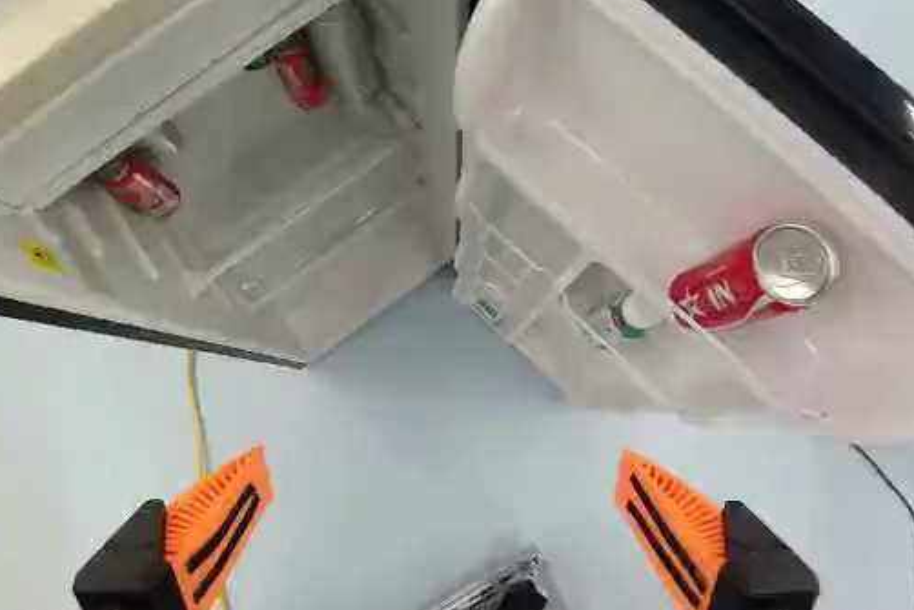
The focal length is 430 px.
Any idea how wide the red can at column 718, row 286 is?
a) 0.050 m
b) 0.089 m
a)
Which is the far one, the red can at column 718, row 286 or the green-capped bottle at column 632, row 314?
a) the red can
b) the green-capped bottle
b)
Camera-wise, the open fridge door at column 629, row 91 or the rail at column 718, row 339, which is closer?
a) the open fridge door
b) the rail
a)
